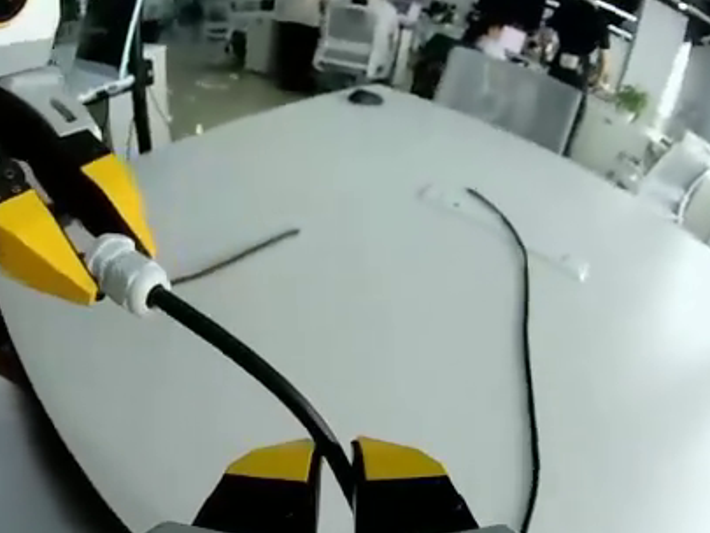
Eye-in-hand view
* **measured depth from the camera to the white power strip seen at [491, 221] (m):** 0.578
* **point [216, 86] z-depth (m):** 3.128
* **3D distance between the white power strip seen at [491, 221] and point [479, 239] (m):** 0.067
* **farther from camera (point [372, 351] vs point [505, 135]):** point [505, 135]
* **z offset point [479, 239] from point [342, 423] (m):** 0.241
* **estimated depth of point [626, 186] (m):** 2.045
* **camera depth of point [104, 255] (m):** 0.104
